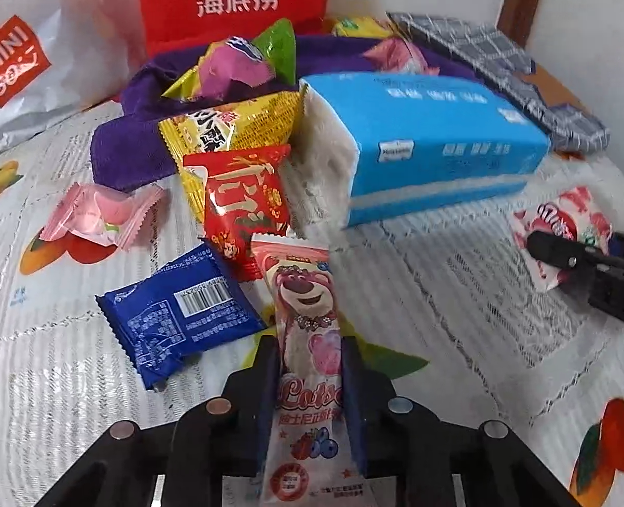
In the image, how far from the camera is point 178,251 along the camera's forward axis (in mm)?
157

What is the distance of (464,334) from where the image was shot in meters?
0.133

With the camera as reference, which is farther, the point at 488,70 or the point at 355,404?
the point at 488,70

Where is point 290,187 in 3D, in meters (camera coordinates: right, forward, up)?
(-0.013, 0.191, 0.040)

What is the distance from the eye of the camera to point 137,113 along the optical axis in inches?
7.08

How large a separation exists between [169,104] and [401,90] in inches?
6.90

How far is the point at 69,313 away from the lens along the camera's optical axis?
12.7cm

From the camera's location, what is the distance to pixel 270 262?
0.427 feet

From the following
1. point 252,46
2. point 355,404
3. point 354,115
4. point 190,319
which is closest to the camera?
point 355,404

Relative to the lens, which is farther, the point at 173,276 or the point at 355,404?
the point at 173,276

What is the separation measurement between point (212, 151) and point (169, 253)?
0.057 metres

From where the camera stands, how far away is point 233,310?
0.407 ft

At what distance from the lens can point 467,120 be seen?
15.3 centimetres

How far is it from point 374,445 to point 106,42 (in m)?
0.424

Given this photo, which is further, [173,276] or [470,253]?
[470,253]

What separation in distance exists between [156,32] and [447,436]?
1.407 ft

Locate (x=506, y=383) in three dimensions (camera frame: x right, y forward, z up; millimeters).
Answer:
(88, 116, -58)

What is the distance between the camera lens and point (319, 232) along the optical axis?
6.67 inches

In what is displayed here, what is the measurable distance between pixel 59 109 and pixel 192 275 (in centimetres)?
32.9

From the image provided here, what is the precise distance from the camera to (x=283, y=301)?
0.378 feet

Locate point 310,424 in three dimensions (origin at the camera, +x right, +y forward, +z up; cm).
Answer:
(0.0, 9.4, -5.6)

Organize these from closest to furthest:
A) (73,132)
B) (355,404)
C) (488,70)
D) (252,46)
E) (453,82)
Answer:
1. (355,404)
2. (453,82)
3. (252,46)
4. (73,132)
5. (488,70)

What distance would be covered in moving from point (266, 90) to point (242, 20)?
200mm
